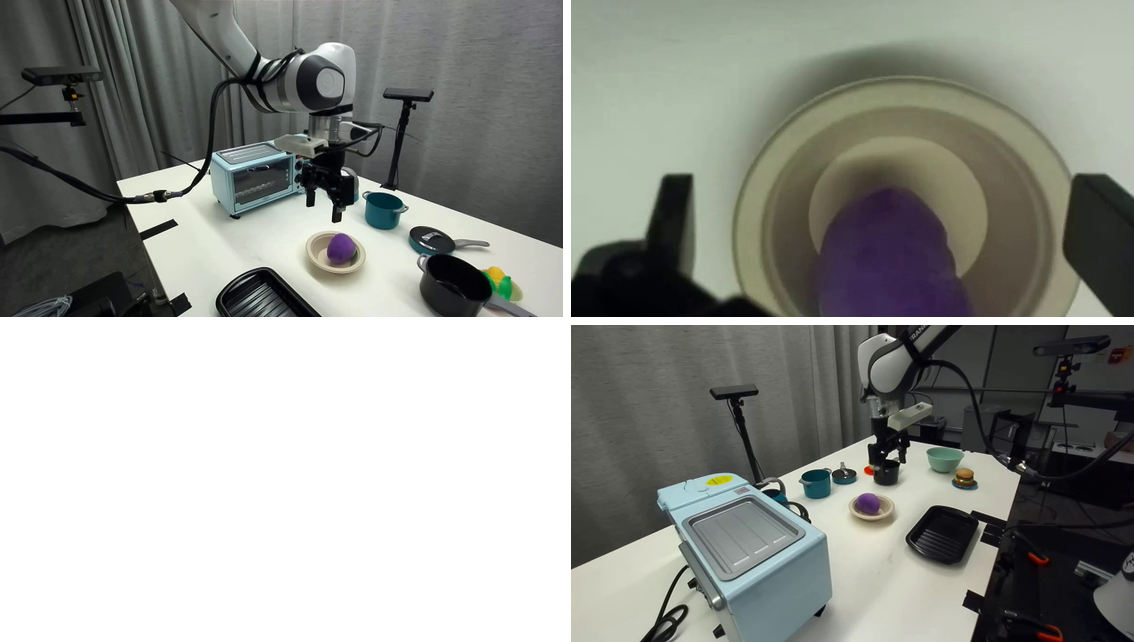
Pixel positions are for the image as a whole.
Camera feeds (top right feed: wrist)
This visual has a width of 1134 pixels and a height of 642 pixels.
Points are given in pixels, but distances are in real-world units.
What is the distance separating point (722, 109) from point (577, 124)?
7.9cm

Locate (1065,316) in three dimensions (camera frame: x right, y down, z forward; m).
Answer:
(0.107, 0.081, 0.384)

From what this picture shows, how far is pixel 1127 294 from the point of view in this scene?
0.480 feet

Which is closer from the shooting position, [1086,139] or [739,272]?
[739,272]

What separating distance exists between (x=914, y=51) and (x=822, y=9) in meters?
0.049

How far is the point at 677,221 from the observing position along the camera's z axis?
13.0 centimetres

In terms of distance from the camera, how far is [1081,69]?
13.70 inches

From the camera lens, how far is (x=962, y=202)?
0.361 meters

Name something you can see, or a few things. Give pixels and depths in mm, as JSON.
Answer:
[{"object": "toy", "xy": [889, 281], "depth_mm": 300}]

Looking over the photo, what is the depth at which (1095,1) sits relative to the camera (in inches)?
13.37

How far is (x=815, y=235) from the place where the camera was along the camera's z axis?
0.366 meters

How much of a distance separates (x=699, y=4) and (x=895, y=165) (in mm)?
128

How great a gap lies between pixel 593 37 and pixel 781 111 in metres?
0.105

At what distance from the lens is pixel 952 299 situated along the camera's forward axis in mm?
306

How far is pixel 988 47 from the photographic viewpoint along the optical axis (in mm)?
344

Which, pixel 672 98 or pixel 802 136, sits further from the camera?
pixel 672 98

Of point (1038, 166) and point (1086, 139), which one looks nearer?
point (1038, 166)

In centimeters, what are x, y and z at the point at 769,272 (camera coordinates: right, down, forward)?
(-4.1, 5.5, 33.6)
